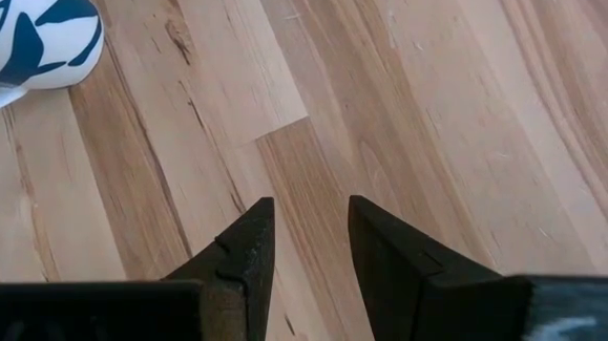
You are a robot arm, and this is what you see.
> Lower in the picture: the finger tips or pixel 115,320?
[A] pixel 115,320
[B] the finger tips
A
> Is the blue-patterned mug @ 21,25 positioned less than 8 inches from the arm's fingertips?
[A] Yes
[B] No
A
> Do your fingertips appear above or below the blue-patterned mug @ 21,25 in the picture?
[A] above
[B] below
B
